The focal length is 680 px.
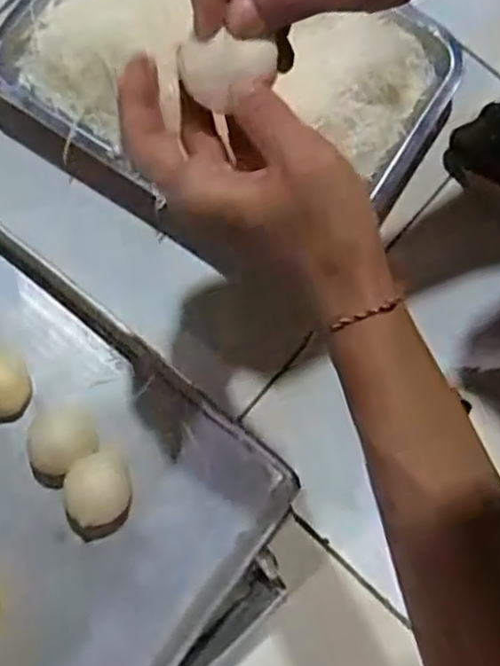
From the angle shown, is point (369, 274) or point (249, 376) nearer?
point (369, 274)

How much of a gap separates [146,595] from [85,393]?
0.467 ft

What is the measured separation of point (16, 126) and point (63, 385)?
0.795 feet

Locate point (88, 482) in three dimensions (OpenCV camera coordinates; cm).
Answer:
(-10.7, 9.5, 47.3)

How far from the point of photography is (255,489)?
48.9 cm

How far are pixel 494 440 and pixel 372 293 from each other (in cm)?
27.2

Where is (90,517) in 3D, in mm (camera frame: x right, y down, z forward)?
(-104, 116, 470)

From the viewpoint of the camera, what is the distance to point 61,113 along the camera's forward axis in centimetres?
53.3

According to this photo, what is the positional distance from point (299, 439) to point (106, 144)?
27.9 centimetres

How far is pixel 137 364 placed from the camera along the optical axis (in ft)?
1.627

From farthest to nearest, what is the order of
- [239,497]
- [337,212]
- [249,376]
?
[249,376]
[239,497]
[337,212]

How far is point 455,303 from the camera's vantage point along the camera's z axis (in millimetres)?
571

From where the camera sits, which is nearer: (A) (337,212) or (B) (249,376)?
(A) (337,212)

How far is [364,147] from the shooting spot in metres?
0.530

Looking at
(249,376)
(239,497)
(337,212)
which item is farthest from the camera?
(249,376)

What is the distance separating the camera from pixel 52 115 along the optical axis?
528 millimetres

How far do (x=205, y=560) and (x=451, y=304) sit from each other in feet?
0.898

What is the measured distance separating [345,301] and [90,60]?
0.351 meters

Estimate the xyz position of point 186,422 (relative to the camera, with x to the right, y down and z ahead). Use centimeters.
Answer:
(-4.5, 5.9, 49.2)

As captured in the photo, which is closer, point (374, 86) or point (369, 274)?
point (369, 274)

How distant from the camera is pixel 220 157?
0.321 m

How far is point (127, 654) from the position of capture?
0.498 metres

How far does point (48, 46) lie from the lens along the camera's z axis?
546mm
